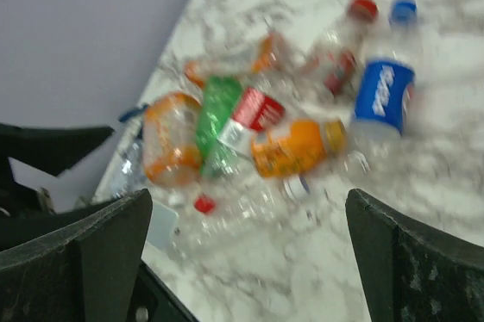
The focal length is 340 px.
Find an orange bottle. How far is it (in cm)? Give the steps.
Location: (287, 150)
Endpoints: (254, 159), (345, 133)
Size in pixels = √((345 − 254)² + (159 − 133)²) = 95 px
Physical size ≈ 11.5 cm
Distance = focal length × physical size / size in pixels = 340 × 11.5 / 95 = 41.2 cm
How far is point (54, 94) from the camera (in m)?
0.684
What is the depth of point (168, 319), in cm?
51.5
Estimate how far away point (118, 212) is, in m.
0.117
